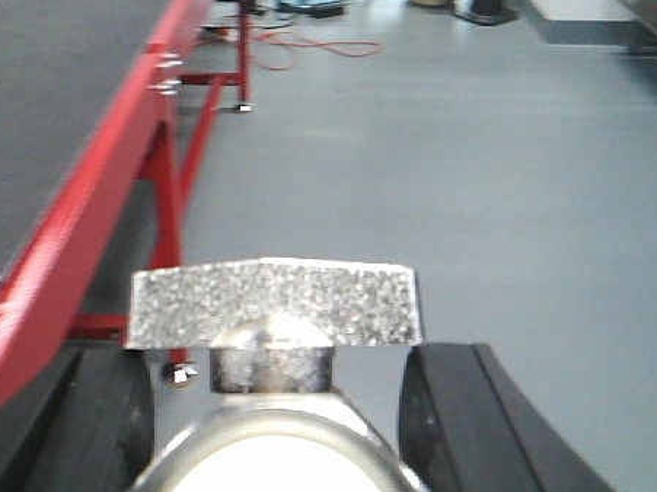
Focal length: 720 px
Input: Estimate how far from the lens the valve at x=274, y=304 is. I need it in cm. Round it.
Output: 11 cm
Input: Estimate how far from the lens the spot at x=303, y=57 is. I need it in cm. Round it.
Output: 298 cm
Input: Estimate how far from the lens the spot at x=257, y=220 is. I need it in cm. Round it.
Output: 203 cm
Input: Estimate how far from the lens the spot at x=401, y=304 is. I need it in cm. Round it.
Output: 12 cm
